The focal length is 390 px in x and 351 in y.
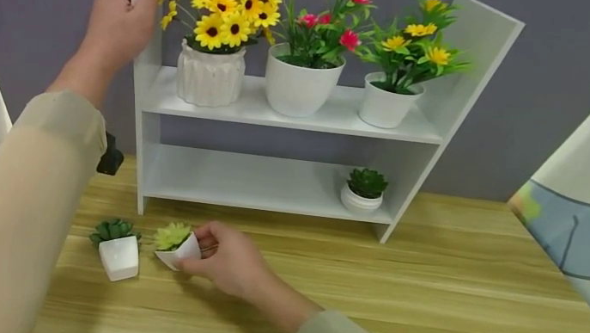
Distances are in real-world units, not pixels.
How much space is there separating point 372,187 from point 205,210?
0.274m

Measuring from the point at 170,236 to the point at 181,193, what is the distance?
120 mm

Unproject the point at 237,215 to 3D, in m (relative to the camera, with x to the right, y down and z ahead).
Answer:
(-0.099, 0.093, 0.666)

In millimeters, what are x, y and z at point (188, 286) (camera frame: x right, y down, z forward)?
(-147, 186, 530)

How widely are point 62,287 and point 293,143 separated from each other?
0.455 meters

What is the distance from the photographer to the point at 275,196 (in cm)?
64.9

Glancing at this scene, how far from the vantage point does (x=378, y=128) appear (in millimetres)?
562

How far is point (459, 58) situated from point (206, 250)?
1.375 ft

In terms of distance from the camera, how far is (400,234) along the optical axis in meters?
0.715

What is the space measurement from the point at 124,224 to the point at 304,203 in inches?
11.35

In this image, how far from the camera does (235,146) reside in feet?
2.328

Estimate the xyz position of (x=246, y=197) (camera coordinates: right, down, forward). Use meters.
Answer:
(-0.079, 0.057, 0.632)

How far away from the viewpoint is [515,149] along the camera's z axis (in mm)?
1811

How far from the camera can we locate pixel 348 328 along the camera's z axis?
399mm

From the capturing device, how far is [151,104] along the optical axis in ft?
1.587

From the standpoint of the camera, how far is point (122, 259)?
0.489m

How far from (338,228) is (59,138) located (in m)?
0.506

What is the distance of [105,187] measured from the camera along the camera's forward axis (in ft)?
2.153
